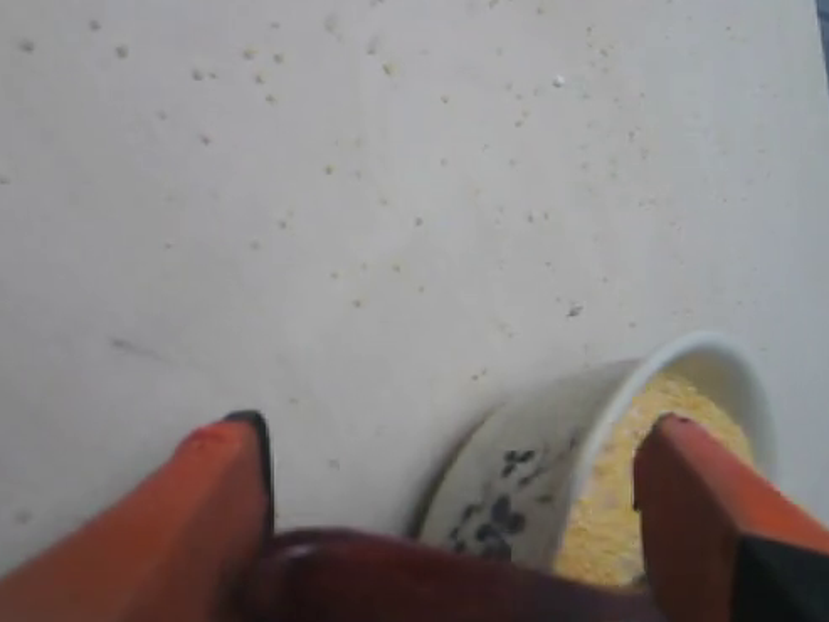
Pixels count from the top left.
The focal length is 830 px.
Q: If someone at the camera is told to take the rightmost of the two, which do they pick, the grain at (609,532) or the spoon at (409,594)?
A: the grain
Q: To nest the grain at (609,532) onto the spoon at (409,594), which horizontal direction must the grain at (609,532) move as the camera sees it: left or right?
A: left
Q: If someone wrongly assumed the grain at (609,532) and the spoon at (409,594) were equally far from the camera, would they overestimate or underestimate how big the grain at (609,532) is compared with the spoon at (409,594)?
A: underestimate
